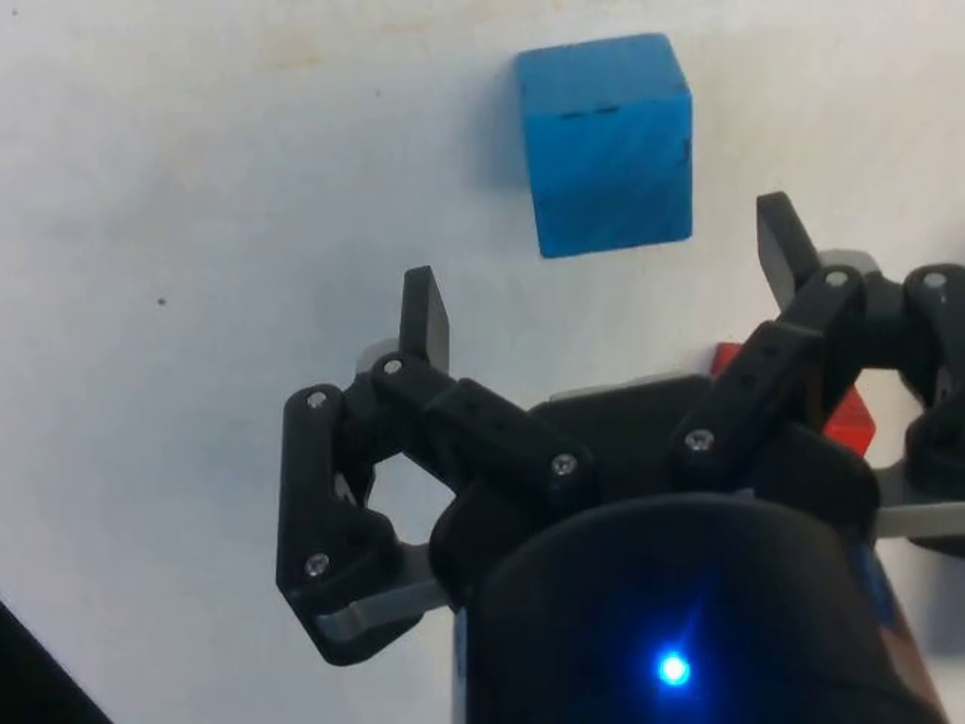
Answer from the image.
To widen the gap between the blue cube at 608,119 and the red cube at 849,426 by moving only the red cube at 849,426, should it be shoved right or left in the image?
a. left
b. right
b. right
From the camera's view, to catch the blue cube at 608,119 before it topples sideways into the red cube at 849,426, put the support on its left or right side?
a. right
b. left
a. right
